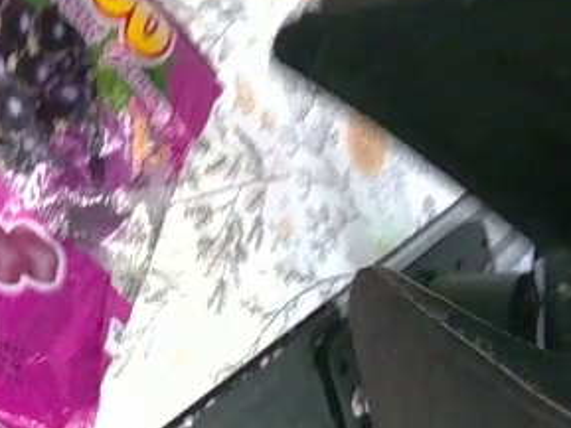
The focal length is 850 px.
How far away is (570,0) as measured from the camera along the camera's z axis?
176 millimetres

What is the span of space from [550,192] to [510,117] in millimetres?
18

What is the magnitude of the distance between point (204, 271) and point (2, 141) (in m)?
0.161

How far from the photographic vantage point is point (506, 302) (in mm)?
456

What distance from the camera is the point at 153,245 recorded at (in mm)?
349

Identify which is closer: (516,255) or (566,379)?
(566,379)

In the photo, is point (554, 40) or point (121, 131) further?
point (121, 131)

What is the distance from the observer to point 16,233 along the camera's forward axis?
22.9 cm

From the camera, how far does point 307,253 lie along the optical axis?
43.9cm

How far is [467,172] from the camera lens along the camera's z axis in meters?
0.193

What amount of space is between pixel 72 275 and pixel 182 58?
0.278ft

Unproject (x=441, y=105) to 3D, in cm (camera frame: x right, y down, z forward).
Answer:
(3.2, -2.4, 19.0)

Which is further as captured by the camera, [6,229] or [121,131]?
[121,131]

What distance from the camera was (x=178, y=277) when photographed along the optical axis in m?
0.363

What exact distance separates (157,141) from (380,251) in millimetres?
242

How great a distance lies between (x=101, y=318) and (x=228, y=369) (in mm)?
139

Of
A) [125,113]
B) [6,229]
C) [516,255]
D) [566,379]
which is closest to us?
[566,379]

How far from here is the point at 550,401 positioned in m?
0.091

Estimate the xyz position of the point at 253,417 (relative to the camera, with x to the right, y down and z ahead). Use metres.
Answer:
(-0.016, 0.091, 0.391)

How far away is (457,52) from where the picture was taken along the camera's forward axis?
0.608 feet

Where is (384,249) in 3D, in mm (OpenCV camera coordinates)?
(53, 19, 498)

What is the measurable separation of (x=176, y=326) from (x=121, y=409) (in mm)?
45

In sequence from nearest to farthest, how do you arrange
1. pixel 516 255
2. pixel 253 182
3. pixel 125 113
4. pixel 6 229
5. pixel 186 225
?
1. pixel 6 229
2. pixel 125 113
3. pixel 186 225
4. pixel 253 182
5. pixel 516 255
